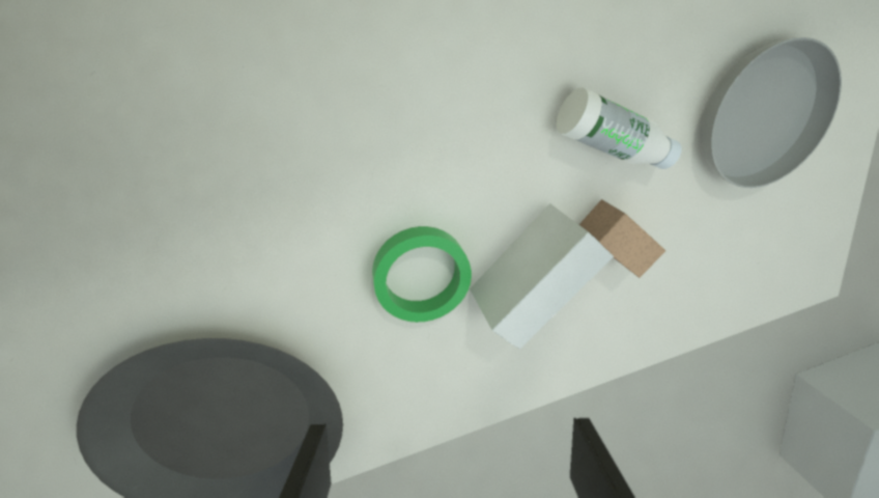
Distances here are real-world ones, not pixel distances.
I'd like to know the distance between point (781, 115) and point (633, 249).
22.1 cm.

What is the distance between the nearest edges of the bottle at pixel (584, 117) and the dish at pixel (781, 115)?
3.8 cm.

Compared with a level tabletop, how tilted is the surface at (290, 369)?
28°.

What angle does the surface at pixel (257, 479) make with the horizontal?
27°.

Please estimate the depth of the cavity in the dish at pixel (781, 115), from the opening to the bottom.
2.0 cm.

